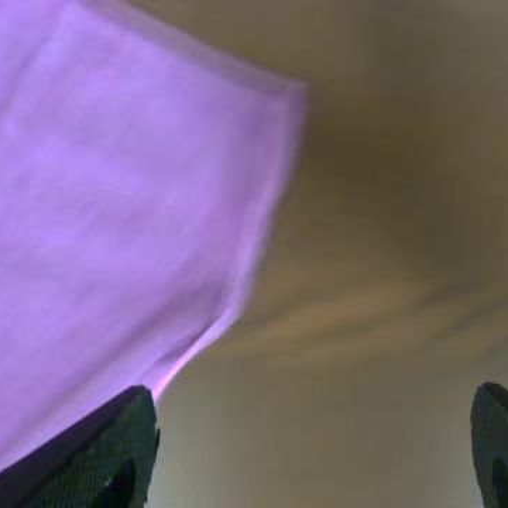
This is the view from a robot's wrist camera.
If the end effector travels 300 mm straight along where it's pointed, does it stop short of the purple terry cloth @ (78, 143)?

No

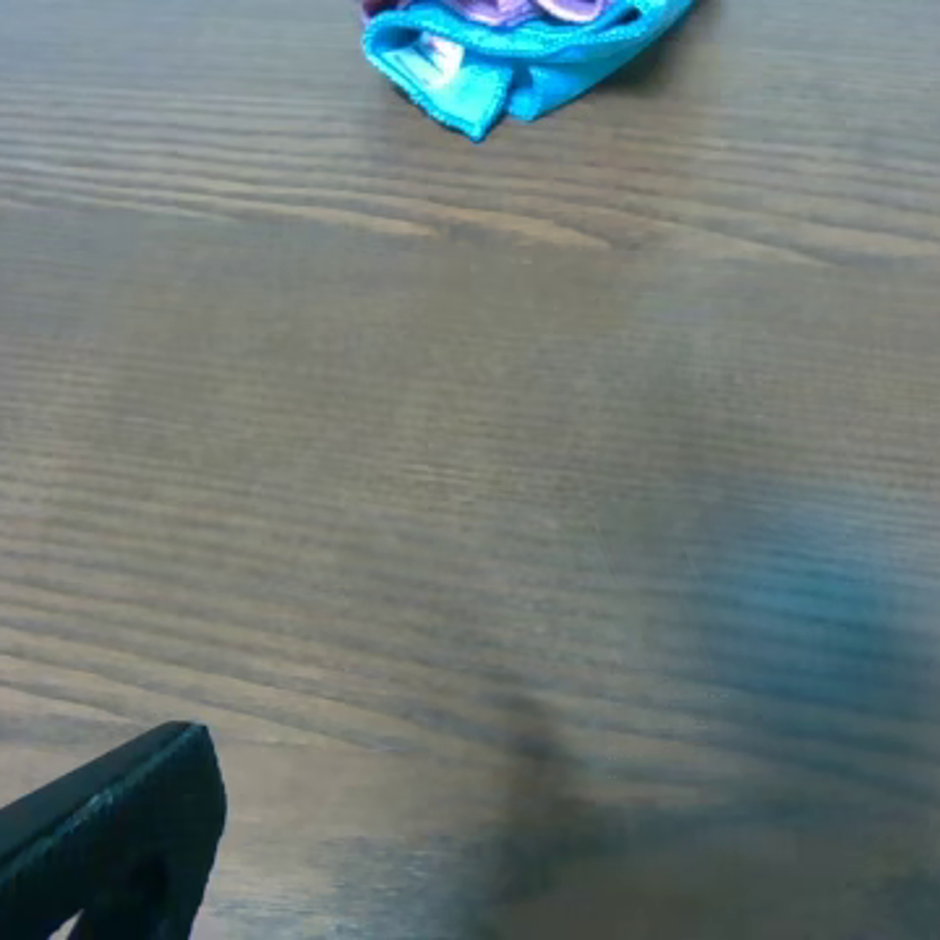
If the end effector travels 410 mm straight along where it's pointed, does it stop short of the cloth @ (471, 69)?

No

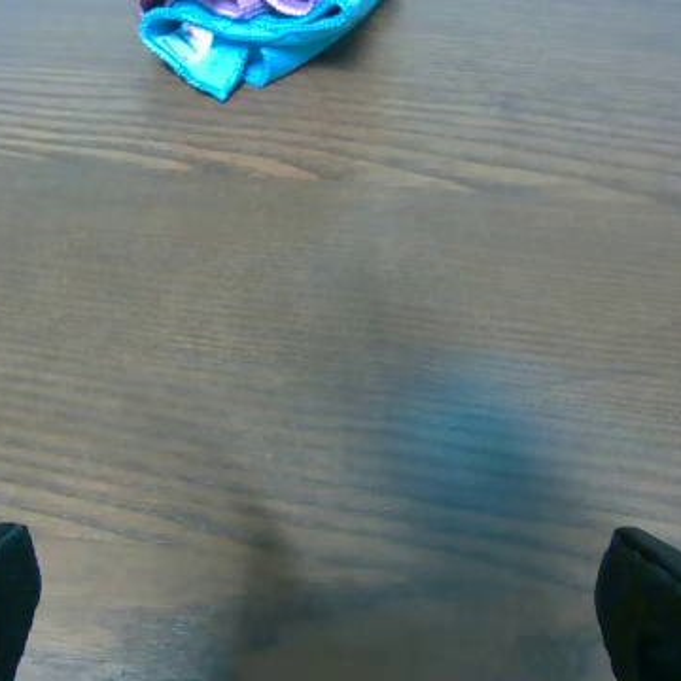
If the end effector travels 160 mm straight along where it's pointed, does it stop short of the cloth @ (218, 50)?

Yes

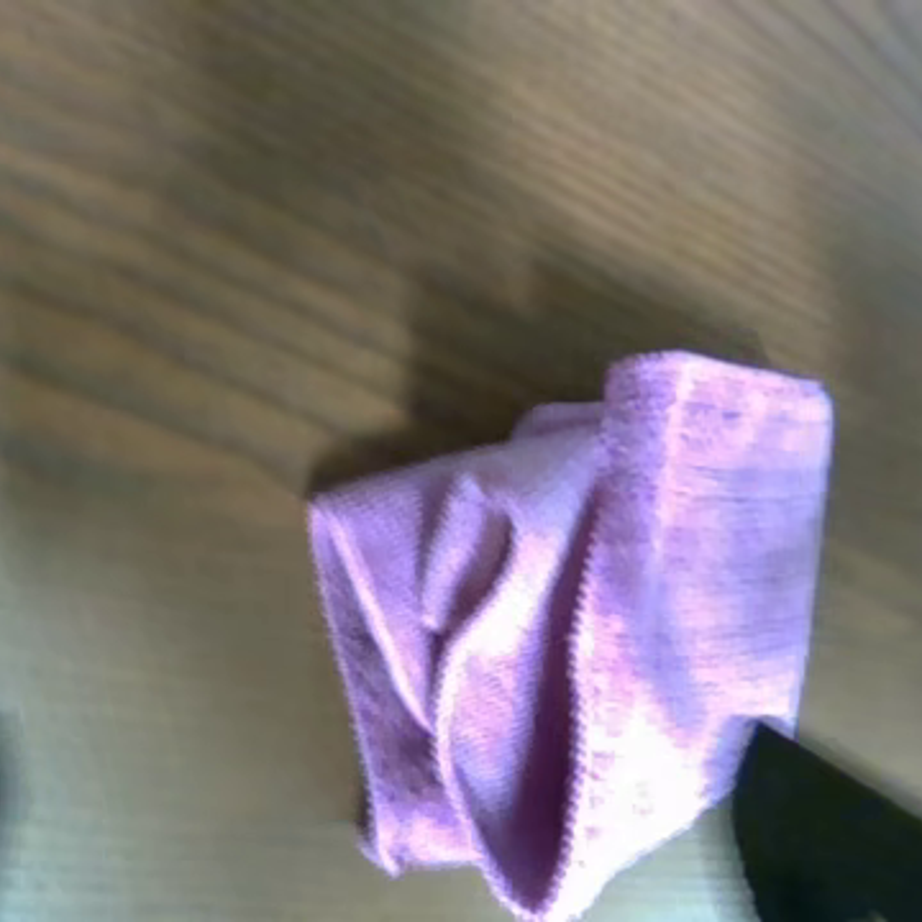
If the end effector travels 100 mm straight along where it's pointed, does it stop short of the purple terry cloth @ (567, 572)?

No

